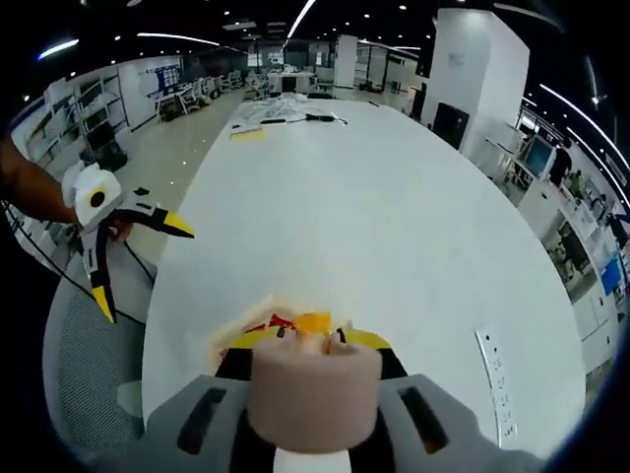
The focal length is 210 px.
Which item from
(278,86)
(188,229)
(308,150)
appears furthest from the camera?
(278,86)

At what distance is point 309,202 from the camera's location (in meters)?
0.47

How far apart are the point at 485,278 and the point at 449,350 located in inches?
8.26

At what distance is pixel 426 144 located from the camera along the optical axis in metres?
0.82

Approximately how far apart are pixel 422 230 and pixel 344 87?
6.33 metres

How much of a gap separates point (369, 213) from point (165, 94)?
6.76m

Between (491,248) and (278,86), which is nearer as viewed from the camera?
(491,248)

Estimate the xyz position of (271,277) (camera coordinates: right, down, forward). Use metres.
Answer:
(-0.069, 0.064, 0.338)

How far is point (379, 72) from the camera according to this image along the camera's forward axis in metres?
4.70

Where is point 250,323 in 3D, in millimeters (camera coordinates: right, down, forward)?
(-86, 118, 263)

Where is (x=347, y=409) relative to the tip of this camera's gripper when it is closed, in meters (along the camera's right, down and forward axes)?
(-0.002, -0.009, -0.086)

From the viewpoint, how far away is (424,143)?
82.9 centimetres

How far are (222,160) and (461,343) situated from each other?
0.79 metres

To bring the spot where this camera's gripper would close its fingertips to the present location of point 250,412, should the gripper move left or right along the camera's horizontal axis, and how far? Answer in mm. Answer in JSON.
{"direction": "left", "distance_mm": 30}

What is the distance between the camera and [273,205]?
0.46m

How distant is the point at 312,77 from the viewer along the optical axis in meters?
4.30

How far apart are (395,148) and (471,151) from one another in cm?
216.8

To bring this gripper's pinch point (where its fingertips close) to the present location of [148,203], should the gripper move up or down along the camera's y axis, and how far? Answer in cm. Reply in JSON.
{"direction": "up", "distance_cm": 10.6}

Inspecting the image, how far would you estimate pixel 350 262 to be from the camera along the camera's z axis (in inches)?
14.31

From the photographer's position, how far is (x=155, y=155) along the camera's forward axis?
2638 mm

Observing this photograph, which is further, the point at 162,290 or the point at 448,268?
the point at 448,268

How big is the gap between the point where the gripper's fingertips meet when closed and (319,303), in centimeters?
18.9

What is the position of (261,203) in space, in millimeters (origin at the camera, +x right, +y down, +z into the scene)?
(-117, -81, 461)

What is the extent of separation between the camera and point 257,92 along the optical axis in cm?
434.7

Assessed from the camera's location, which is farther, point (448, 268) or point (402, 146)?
point (402, 146)

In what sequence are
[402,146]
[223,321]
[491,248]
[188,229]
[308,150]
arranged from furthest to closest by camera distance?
[402,146] > [308,150] > [491,248] > [223,321] > [188,229]

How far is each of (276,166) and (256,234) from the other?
272 mm
